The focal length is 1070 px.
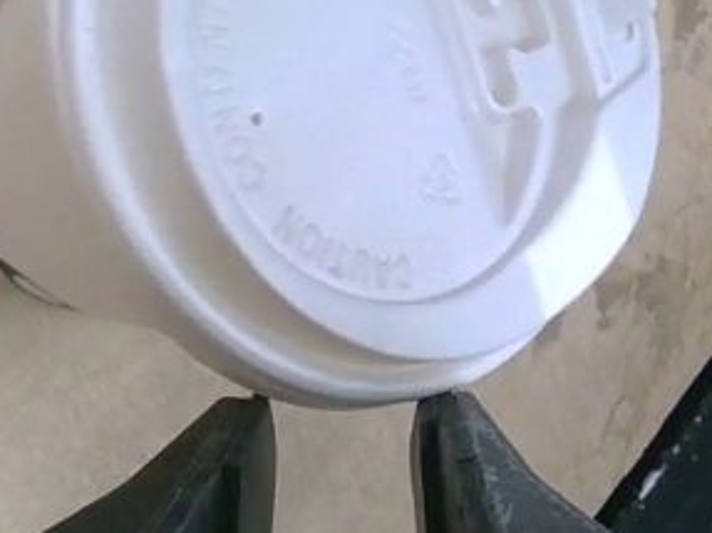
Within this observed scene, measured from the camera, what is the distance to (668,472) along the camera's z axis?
33.1 cm

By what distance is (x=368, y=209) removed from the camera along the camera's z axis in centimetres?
12.7

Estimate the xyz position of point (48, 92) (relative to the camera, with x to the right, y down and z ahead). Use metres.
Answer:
(-0.033, -0.019, 0.117)

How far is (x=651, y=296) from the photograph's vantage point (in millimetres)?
335

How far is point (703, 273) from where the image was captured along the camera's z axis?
1.152 ft

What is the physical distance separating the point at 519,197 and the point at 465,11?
1.00 inches

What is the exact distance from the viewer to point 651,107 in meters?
0.150

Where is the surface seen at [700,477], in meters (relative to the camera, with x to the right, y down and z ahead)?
(0.111, 0.067, 0.339)

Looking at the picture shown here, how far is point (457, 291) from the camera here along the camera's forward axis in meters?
0.131

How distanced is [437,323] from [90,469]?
127mm

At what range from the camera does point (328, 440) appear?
0.869 feet

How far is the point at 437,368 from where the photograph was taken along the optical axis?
13.1cm

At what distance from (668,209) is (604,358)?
0.057 metres

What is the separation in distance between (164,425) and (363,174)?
131 mm

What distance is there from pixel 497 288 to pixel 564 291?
0.012m

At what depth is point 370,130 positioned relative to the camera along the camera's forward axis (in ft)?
0.423

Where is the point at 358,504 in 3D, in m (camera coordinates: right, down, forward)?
(0.001, 0.059, 0.269)

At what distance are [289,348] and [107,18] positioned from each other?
0.135ft
